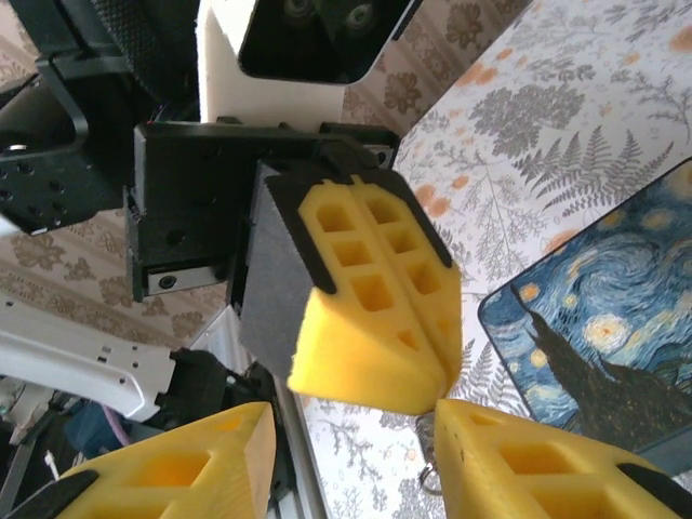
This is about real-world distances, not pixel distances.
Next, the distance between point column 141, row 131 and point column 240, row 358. 57.7cm
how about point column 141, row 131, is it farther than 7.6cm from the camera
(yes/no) yes
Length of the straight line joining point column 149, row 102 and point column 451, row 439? 19.0cm
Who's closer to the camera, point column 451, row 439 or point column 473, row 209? point column 451, row 439
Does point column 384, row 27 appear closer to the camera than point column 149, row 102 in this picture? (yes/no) yes
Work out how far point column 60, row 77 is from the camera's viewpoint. 16.8cm
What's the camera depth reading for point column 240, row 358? 64.2cm
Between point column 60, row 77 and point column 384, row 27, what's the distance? 13.8cm
